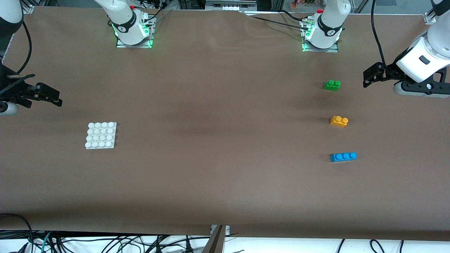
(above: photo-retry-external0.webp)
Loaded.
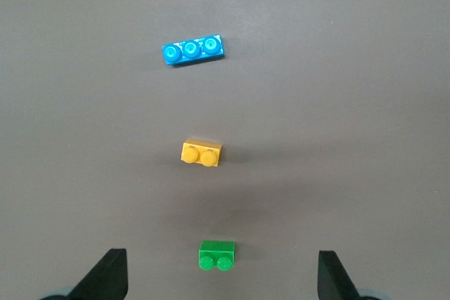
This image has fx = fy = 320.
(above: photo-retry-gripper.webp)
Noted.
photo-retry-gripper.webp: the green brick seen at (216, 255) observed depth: 58 centimetres.
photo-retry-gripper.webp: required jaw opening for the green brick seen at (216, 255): 6 centimetres.
